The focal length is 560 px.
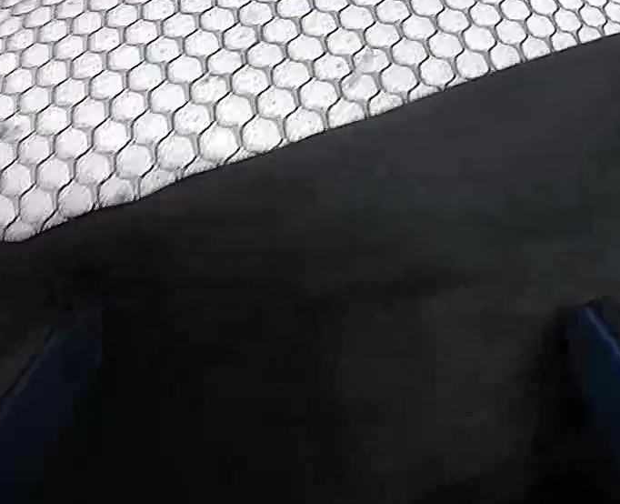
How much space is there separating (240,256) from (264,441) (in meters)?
0.038

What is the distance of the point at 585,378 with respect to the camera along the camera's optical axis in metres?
0.099

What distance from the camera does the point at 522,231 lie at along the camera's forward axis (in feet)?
0.380

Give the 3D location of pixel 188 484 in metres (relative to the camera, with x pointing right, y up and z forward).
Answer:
(-0.023, -0.045, 0.099)

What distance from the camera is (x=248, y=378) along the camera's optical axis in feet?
0.351

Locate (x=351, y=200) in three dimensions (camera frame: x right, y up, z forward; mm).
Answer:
(9, 11, 119)

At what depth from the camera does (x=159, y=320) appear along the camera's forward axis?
0.111 metres

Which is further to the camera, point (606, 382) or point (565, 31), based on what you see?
point (565, 31)

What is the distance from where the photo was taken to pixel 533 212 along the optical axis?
0.384ft

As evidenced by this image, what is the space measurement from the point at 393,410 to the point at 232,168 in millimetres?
62

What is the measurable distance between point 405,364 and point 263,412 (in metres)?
0.029

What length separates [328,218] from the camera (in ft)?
0.387

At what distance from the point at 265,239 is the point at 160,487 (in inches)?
2.18

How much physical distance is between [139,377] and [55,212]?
0.044 m

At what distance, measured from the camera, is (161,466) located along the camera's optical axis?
0.330ft

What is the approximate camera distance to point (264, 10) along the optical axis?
138 millimetres

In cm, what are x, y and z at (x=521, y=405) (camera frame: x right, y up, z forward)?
(4.1, -3.2, 10.4)

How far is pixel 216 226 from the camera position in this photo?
0.387 feet
